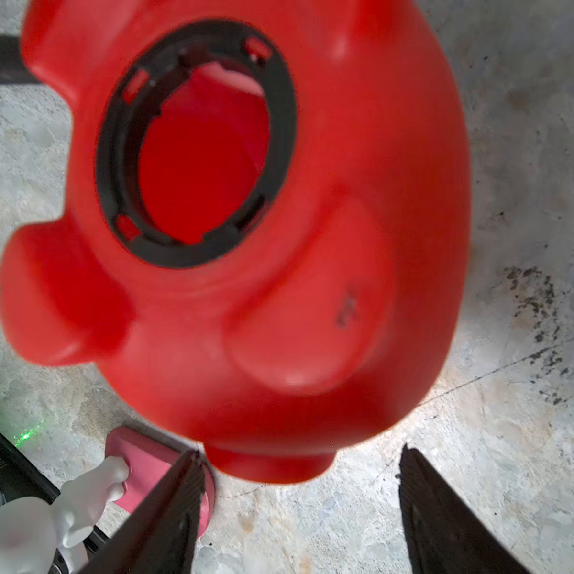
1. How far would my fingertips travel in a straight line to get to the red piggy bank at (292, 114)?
87 mm.
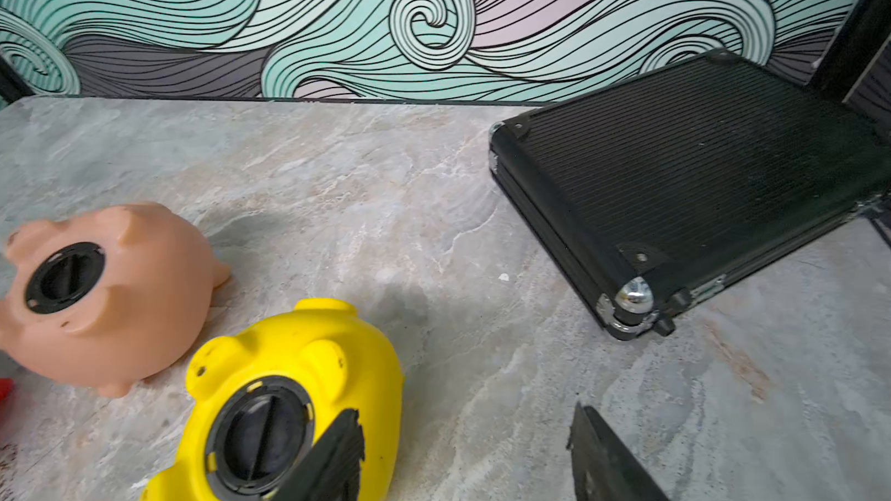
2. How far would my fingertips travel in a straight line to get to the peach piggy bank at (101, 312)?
228 mm.
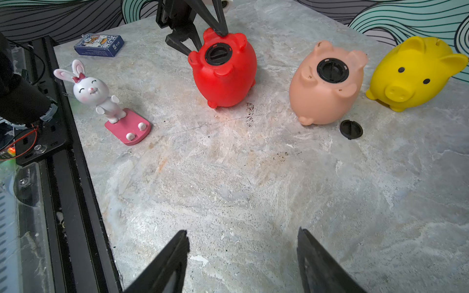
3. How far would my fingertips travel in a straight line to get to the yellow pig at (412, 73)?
356 mm.
